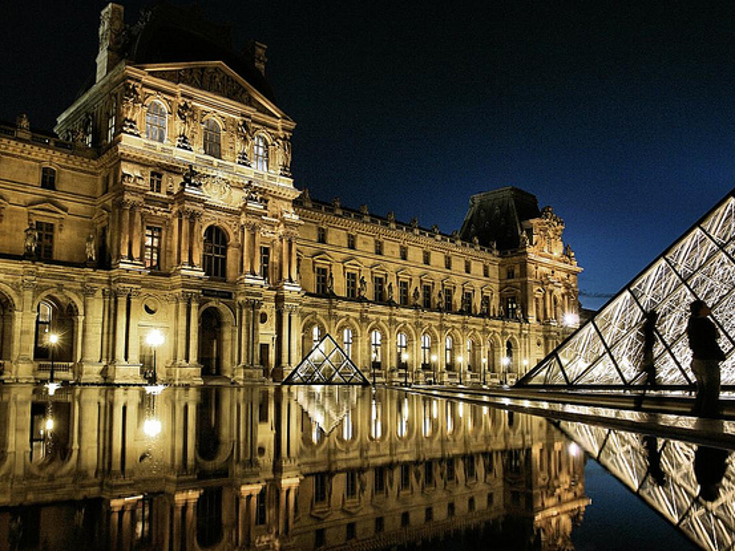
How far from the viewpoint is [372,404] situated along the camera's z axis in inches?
500

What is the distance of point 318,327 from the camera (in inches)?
1619

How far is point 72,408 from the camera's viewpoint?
1093 cm

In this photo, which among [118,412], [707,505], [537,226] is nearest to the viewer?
[707,505]

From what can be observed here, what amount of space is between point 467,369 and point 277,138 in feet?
84.7

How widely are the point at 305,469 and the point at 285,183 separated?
3342 centimetres

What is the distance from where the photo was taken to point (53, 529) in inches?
109

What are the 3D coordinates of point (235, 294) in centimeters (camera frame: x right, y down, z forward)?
(-696, 98, 3257)

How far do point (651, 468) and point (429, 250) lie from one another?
4975 centimetres

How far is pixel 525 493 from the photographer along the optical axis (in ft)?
12.3

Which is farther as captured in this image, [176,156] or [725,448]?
[176,156]

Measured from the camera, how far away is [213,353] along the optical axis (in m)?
34.1

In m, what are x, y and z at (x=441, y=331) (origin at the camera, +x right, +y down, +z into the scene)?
(5.97, 4.48, 49.87)

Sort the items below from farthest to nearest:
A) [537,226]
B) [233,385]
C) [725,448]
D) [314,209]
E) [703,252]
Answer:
[537,226]
[314,209]
[233,385]
[703,252]
[725,448]

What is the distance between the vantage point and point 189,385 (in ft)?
92.1

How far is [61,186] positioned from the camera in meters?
31.3

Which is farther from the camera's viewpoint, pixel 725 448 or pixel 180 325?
pixel 180 325

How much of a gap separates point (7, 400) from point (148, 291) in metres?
17.5

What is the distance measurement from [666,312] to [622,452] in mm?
12662

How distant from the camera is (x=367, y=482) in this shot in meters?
4.12

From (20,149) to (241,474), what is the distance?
31.0 meters

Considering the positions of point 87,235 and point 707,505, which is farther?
point 87,235

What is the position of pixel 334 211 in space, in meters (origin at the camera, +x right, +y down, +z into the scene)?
(-2.43, -4.65, 45.08)
